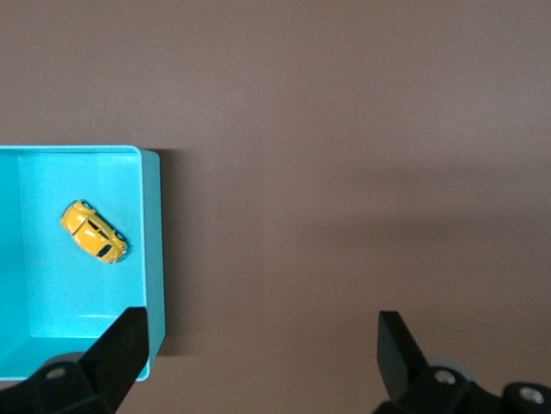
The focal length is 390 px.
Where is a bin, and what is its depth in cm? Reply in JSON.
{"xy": [154, 240], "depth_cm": 57.0}
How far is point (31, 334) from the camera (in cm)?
62.9
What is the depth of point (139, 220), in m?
0.614
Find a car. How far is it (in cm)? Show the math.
Position in the image: (93, 232)
Edge pixels: (67, 209), (119, 258)
Apparent span = √((119 − 67)² + (258 − 209)²) = 71 px
True span ≈ 10.8 cm
Distance from the camera = focal length × true span / apparent span = 390 × 10.8 / 71 = 59.3 cm
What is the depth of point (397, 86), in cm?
59.4
